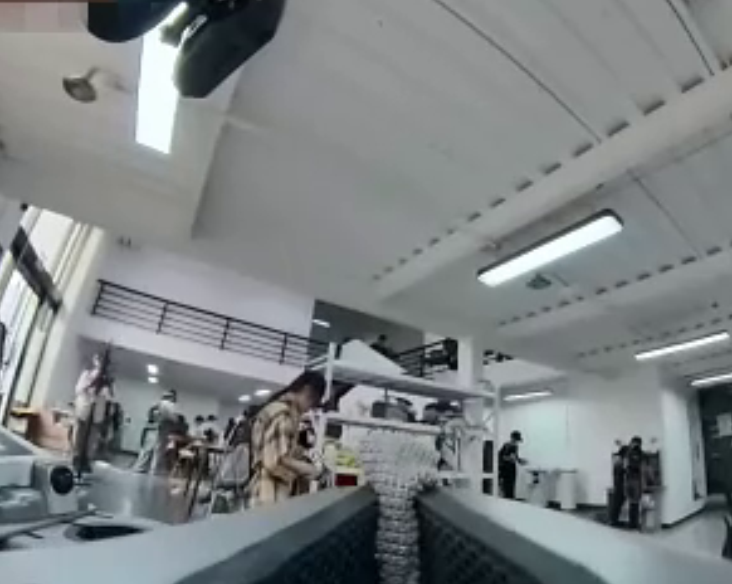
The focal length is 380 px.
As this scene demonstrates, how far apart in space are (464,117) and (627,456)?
5178mm

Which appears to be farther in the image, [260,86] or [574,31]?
[260,86]

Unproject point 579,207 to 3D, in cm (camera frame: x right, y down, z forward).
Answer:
(160.5, -65.0, 258.1)

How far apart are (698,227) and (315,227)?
3302 mm

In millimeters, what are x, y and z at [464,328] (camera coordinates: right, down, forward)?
(1216, 454, 4595)

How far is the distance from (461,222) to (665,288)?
226.0cm

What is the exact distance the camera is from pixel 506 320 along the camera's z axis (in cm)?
465.9

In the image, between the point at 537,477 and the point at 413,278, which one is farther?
the point at 537,477

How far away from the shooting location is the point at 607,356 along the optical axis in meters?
4.529

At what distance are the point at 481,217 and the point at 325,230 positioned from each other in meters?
1.355

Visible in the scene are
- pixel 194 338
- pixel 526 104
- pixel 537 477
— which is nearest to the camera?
pixel 526 104

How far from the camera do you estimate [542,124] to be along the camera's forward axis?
6.476 feet

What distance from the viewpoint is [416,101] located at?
6.523ft

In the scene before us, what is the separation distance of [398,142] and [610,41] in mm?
1318

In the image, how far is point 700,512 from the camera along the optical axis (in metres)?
4.139

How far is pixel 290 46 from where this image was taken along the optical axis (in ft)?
5.750

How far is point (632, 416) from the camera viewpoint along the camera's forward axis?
4.492 m

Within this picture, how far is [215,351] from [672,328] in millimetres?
6565

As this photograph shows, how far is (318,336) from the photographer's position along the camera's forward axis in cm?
578.6

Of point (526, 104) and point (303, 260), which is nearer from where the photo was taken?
point (526, 104)

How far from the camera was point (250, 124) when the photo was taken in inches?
85.44

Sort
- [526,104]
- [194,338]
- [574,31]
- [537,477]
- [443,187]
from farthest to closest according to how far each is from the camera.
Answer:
[194,338]
[537,477]
[443,187]
[526,104]
[574,31]

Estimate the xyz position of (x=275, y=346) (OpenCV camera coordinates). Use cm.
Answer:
(-135.6, 80.2, 559.5)
